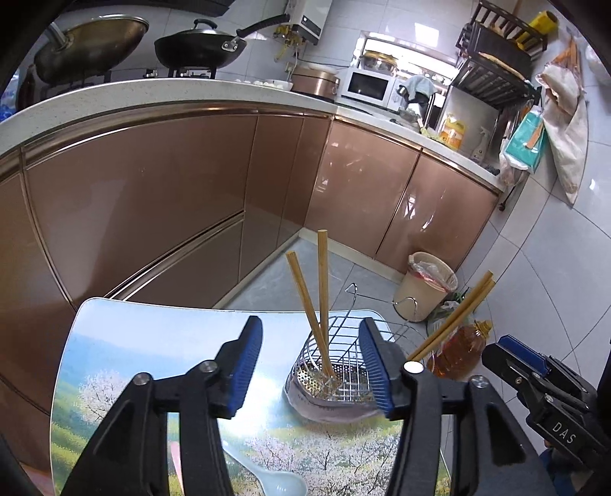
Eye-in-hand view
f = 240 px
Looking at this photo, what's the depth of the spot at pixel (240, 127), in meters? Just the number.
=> 0.500
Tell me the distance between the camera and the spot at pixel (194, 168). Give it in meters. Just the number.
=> 0.438
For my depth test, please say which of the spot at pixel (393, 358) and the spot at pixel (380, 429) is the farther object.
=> spot at pixel (380, 429)
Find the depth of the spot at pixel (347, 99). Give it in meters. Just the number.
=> 1.338
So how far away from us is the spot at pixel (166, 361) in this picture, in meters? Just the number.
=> 0.271
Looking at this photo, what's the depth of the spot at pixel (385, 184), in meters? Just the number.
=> 1.053
